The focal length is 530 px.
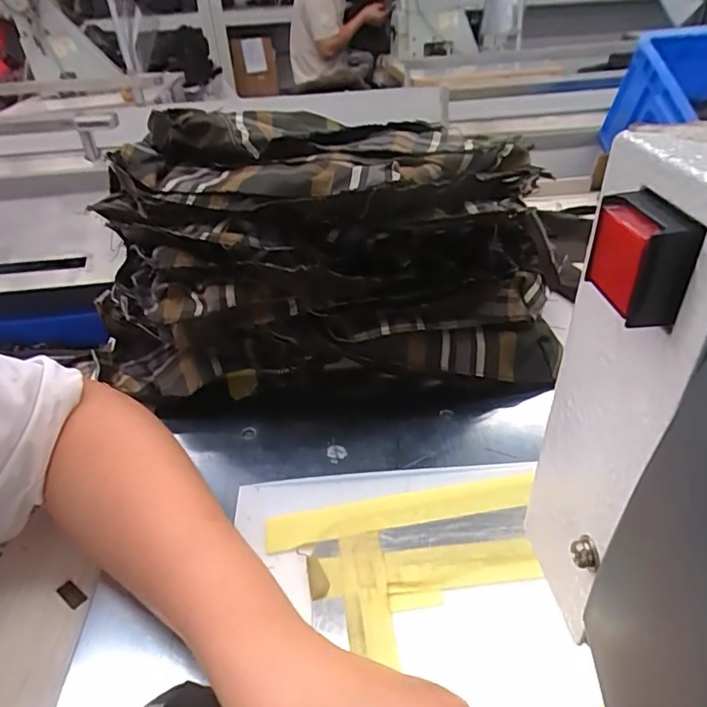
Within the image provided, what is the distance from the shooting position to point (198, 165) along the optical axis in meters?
0.42

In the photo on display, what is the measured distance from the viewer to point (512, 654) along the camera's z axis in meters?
0.26

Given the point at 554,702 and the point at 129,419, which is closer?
the point at 554,702

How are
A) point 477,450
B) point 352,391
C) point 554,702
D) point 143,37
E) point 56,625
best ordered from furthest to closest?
point 143,37
point 352,391
point 477,450
point 56,625
point 554,702

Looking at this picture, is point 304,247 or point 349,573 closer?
point 349,573

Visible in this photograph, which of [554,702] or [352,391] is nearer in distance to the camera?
[554,702]

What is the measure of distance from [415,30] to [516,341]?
2.20 m

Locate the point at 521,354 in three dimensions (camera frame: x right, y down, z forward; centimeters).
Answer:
(13.0, 0.1, 40.8)

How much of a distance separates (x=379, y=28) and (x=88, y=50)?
1.22m

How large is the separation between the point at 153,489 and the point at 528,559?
206 millimetres

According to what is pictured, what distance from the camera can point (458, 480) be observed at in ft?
1.12

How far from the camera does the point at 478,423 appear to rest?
1.260ft

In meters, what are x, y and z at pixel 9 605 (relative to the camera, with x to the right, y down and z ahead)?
(-0.195, 0.143, 0.299)

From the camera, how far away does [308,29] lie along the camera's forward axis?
2.40 metres

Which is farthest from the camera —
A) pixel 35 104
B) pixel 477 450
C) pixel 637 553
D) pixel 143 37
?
pixel 143 37

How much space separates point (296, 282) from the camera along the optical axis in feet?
1.14

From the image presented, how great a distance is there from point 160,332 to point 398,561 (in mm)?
237

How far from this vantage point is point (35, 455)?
284 millimetres

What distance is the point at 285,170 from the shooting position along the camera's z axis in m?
0.37

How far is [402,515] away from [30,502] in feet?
0.70

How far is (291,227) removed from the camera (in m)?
0.35

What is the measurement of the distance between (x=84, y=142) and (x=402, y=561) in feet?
3.54

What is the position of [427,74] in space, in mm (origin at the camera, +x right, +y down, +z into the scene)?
(226, -854, 1615)
